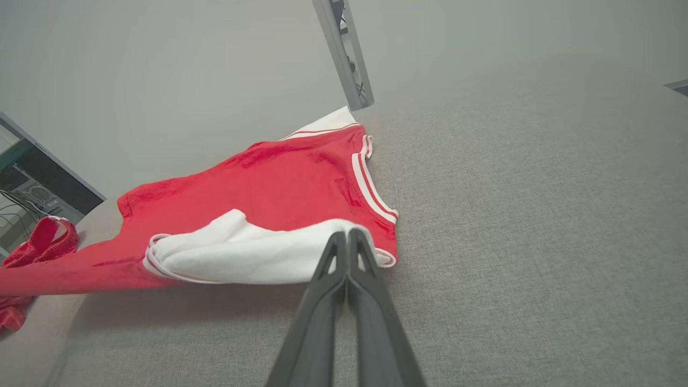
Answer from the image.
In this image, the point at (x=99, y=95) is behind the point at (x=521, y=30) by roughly 4.6 inches.
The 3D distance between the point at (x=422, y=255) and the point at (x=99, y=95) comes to 37.6 inches.
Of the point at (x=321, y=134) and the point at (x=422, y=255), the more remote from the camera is the point at (x=321, y=134).
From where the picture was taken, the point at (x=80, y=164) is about 33.2 inches away.
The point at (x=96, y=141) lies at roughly 31.3 inches from the camera.
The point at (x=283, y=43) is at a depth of 25.0 inches.
